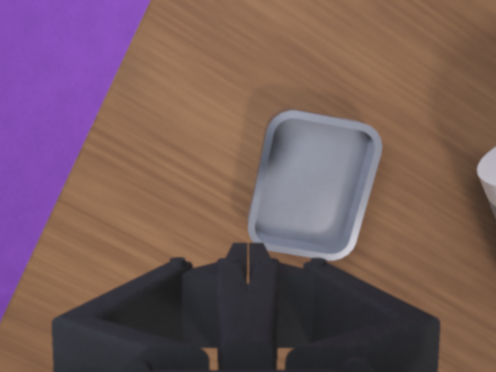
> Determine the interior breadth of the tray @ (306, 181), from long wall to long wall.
~5.5 cm
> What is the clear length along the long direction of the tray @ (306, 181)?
~7.3 cm
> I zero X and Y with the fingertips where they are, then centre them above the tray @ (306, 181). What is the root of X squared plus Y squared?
~3.8 cm
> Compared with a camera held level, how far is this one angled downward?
~74°
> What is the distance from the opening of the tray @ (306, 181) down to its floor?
~1.2 cm
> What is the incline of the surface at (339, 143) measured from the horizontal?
~0°
